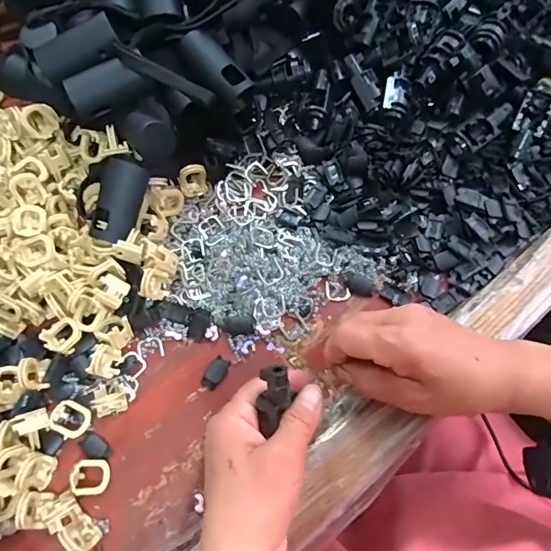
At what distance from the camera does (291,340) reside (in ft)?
1.12

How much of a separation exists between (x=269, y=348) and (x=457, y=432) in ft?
0.68

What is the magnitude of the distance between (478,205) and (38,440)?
1.214 ft

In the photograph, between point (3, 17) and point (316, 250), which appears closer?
point (316, 250)

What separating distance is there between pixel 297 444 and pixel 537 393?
0.14 m

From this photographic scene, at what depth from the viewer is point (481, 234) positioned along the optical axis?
13.96 inches

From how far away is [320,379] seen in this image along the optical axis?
13.15 inches

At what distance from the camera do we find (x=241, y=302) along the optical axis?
0.34 metres

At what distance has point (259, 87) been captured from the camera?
40.2cm

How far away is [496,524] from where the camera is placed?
1.067ft

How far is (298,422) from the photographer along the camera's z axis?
25.6 cm

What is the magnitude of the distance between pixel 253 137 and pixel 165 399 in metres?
0.22

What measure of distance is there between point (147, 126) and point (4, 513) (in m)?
0.28

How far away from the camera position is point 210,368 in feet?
1.09

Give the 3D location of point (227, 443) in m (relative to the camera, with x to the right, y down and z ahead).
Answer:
(-0.026, 0.092, 0.243)

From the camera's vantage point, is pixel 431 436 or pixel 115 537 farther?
pixel 431 436

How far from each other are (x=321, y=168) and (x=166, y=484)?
26.9 centimetres

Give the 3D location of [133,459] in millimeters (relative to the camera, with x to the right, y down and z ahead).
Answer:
(-100, 129, 314)

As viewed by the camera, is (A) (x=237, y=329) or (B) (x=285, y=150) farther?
(B) (x=285, y=150)

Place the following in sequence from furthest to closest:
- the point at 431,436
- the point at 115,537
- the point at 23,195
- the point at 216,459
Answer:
the point at 431,436 → the point at 23,195 → the point at 115,537 → the point at 216,459

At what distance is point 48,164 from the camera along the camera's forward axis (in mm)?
353

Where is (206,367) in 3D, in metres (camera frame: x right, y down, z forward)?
(-0.052, 0.069, 0.336)

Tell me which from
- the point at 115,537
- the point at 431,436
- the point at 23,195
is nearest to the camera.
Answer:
the point at 115,537
